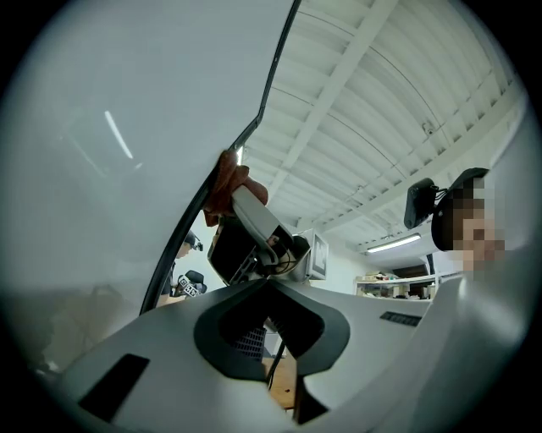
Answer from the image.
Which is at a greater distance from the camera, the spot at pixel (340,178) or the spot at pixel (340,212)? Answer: spot at pixel (340,212)
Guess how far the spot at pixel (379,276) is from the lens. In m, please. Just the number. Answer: 2.43
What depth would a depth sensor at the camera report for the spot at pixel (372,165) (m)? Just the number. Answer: 1.20
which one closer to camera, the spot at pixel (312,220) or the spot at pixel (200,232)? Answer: spot at pixel (200,232)
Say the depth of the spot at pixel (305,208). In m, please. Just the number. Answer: 2.46
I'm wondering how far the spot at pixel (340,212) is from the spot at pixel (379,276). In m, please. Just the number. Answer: 2.18
